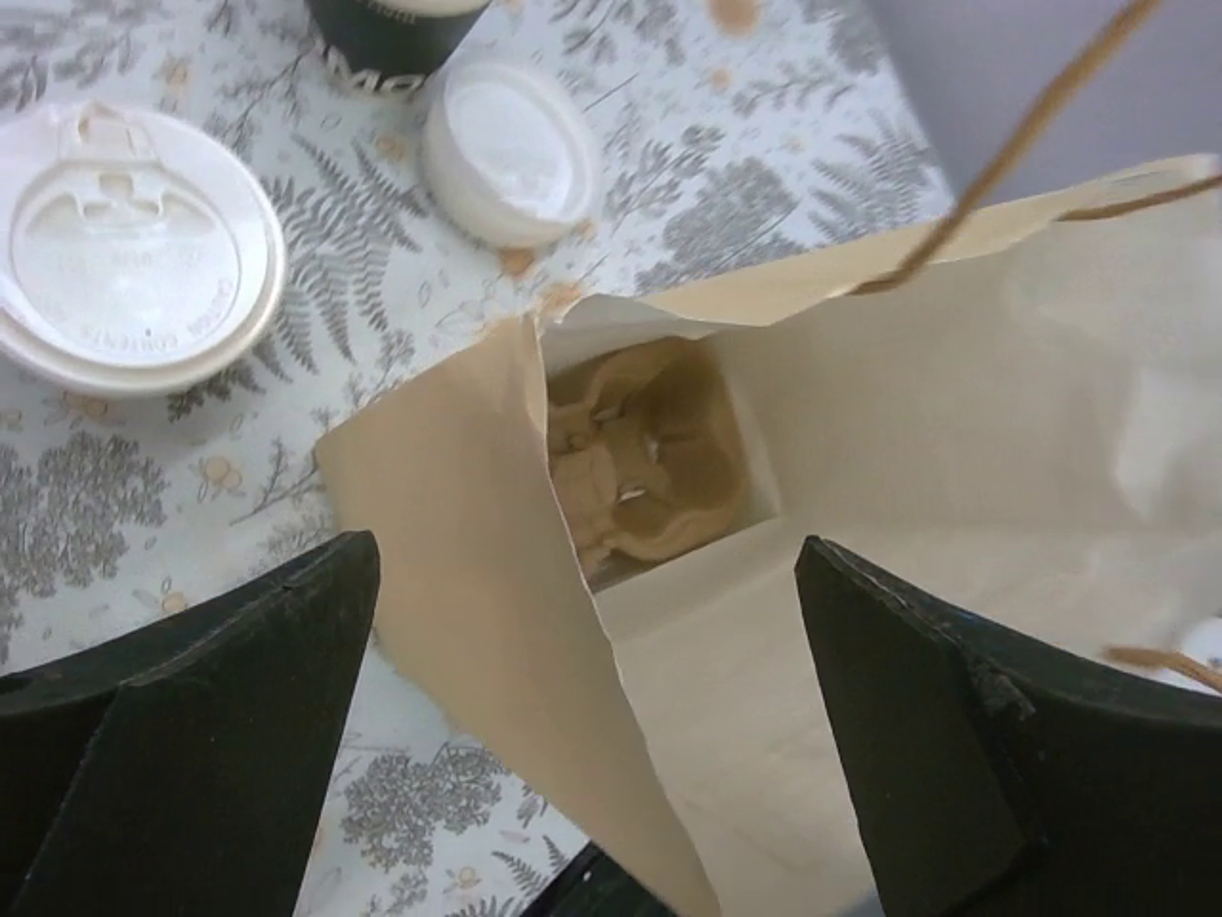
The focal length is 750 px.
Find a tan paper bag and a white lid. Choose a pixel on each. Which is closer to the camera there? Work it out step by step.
Tan paper bag: at (999, 425), depth ≈ 28.3 cm
White lid: at (510, 151), depth ≈ 37.1 cm
Compare the depths: 28.3 < 37.1
Closer to the camera: tan paper bag
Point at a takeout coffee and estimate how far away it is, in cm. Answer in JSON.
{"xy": [384, 46], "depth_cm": 31.4}
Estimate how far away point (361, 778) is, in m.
0.353
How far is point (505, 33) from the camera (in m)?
0.403
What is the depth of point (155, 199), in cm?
22.3
